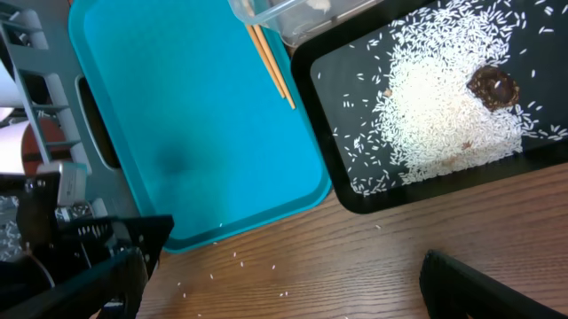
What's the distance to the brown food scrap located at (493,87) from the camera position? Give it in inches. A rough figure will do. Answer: about 10 in
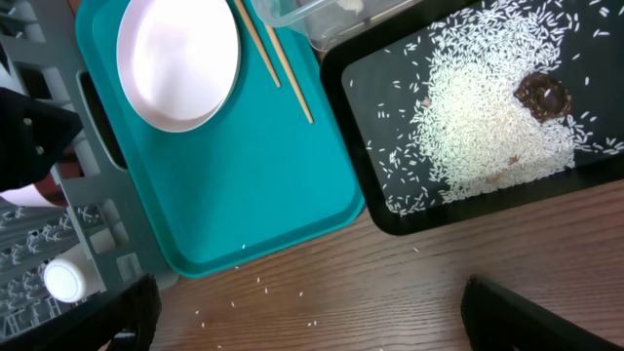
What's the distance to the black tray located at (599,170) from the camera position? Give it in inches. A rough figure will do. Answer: about 10 in
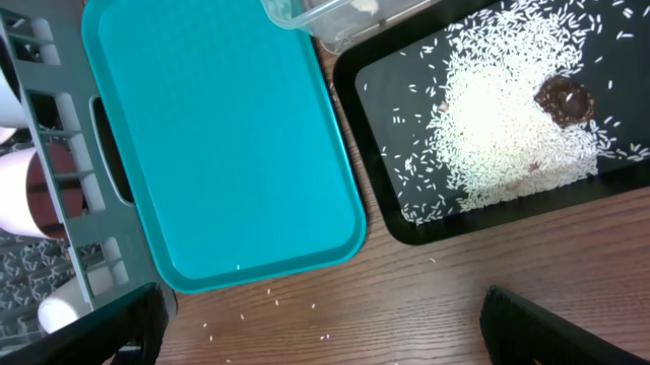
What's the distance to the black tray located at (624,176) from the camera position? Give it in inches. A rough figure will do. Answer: about 10 in
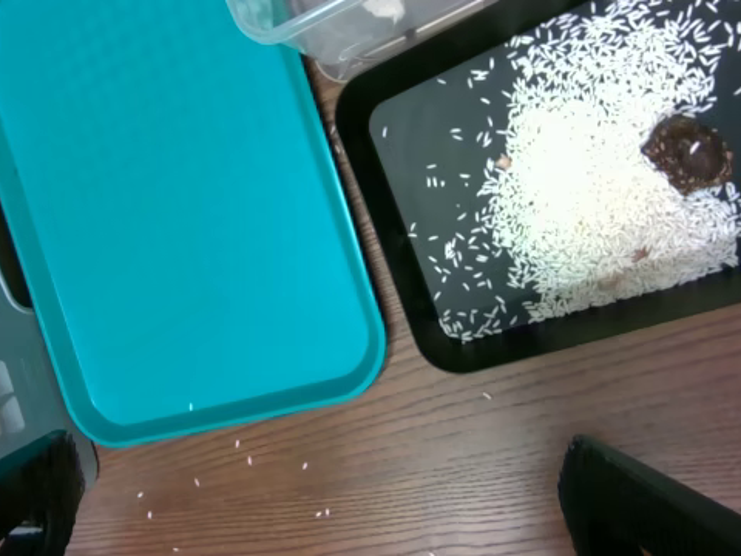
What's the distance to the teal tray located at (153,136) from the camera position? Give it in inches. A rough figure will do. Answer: about 15 in
